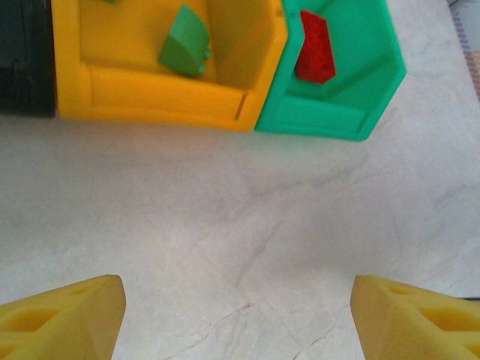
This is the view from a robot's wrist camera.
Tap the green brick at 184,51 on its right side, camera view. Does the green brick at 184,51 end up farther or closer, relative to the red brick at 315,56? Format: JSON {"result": "farther"}
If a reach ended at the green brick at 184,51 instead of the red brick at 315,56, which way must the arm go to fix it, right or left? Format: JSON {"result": "right"}
